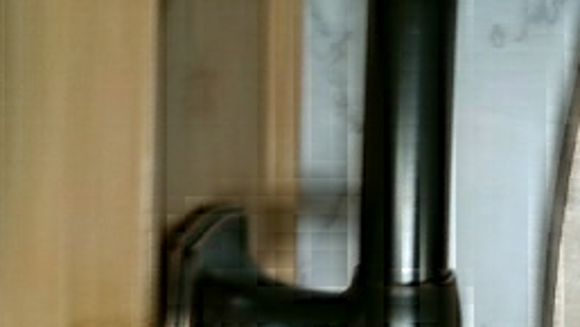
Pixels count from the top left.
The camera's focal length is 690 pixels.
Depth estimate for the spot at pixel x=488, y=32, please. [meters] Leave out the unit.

0.234

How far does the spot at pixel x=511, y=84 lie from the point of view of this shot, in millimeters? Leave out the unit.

234

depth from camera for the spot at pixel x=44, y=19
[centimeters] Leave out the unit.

12.6

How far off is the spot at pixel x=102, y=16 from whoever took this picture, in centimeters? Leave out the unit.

12.3

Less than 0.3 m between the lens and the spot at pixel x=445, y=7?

Yes

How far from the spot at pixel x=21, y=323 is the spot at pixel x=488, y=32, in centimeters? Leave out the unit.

17.1

